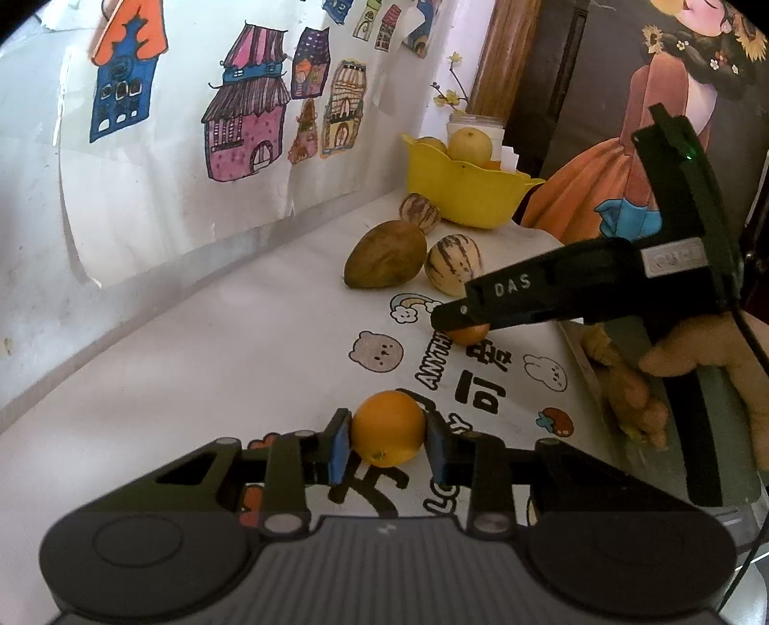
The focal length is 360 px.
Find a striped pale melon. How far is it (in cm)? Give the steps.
Position in the image: (452, 263)
Opposite edges: (435, 286), (473, 240)
Apparent span = sqrt((473 - 435)^2 + (286 - 240)^2) = 60 px
Real span ≈ 5.1 cm
Depth = focal length * real span / apparent span = 360 * 5.1 / 60 = 30.6 cm
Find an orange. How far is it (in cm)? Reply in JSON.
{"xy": [388, 424], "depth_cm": 13.7}
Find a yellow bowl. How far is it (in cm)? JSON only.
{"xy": [474, 196], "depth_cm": 42.9}
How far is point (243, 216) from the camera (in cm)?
23.0
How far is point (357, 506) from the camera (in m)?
0.14
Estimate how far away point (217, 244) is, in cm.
23.2
